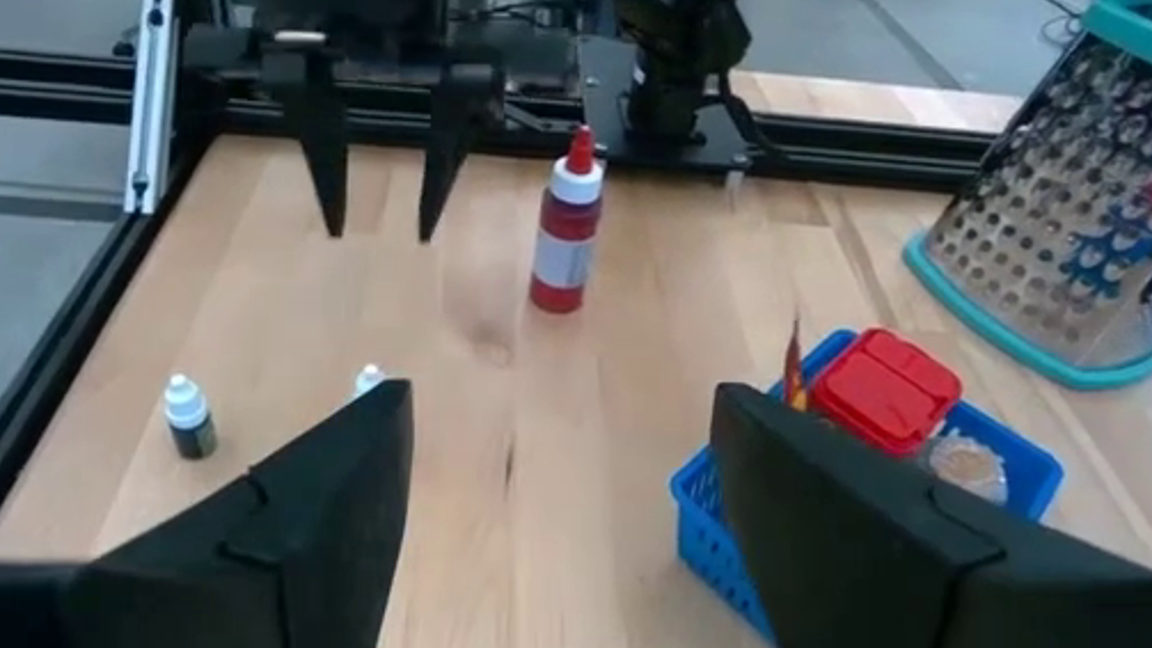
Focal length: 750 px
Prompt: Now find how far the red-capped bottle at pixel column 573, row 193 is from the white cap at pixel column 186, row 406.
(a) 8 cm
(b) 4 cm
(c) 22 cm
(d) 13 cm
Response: (c)

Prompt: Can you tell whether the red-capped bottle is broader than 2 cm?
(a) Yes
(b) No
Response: (a)

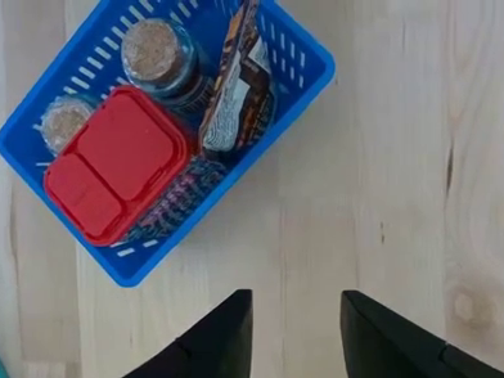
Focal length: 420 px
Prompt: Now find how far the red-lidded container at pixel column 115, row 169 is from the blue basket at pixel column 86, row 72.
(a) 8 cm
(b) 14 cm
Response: (a)

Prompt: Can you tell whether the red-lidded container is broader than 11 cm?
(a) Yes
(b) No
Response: (b)

